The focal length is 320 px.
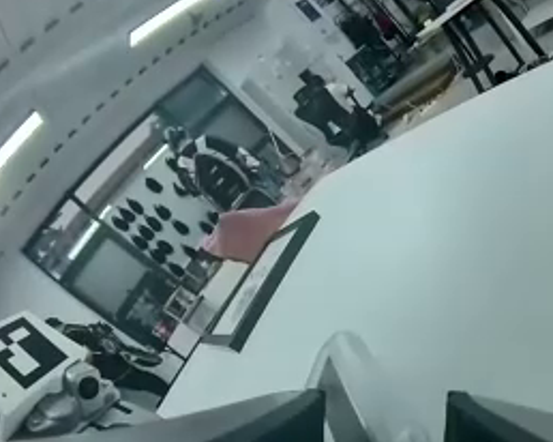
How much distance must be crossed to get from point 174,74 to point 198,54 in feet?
1.464

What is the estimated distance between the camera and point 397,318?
178mm

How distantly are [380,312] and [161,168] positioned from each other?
5.039 metres

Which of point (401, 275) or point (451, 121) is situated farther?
point (451, 121)

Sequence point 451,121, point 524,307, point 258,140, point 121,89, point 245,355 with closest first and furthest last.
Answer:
point 524,307 < point 451,121 < point 245,355 < point 121,89 < point 258,140

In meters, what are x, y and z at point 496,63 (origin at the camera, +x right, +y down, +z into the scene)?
(2.012, -1.619, 2.501)

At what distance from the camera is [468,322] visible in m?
0.128

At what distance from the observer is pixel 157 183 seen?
481.0 cm

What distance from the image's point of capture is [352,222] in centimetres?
34.7

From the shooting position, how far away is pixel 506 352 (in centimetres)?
10.0

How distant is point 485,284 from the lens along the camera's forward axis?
13.4 centimetres

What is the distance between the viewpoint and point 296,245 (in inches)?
16.82

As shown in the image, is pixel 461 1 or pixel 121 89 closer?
pixel 461 1

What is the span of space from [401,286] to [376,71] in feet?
18.777

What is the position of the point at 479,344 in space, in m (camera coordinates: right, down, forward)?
(0.085, 0.055, 0.115)

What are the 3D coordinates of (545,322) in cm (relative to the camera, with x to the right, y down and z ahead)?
(10.1, 4.0, 9.2)

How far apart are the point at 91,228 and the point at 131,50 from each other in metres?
2.254

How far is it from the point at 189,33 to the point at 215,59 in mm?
519

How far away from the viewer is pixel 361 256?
10.84 inches

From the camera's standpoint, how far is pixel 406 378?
141 millimetres

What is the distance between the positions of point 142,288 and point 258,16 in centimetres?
443.0

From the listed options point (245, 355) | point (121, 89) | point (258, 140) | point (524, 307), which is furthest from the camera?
point (258, 140)

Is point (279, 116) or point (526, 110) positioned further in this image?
point (279, 116)
